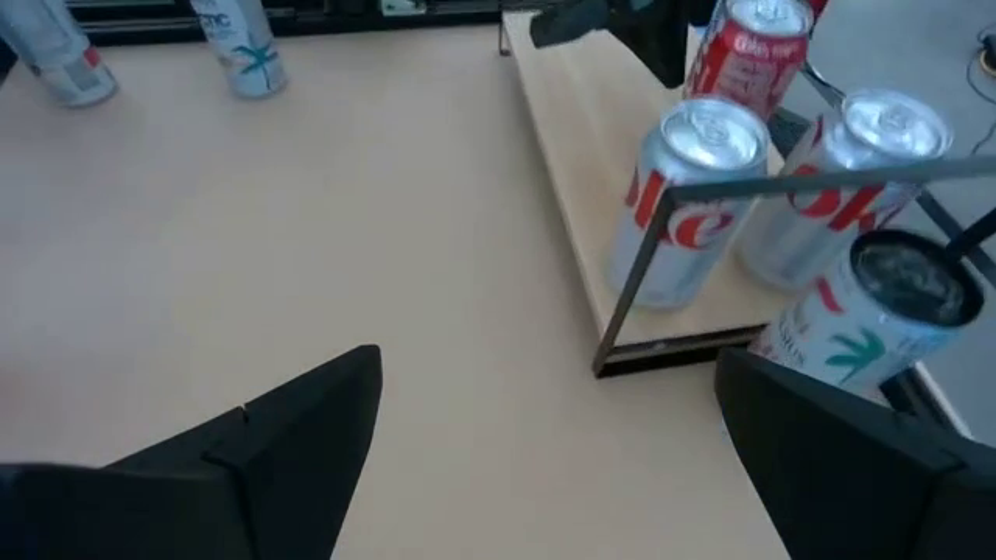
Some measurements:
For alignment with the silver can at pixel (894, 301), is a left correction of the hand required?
no
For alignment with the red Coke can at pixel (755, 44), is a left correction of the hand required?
no
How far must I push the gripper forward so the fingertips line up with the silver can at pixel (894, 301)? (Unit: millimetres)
Roughly 102 mm ahead of the tips.
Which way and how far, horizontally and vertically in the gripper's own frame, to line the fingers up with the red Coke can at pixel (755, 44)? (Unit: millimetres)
Shift 146 mm to the right and 86 mm up.
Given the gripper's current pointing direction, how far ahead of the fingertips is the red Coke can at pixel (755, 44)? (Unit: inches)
Roughly 9.8 in.
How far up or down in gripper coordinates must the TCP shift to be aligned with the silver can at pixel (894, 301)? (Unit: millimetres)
The gripper's vertical error to the silver can at pixel (894, 301), expressed in its own frame, is 27 mm down.
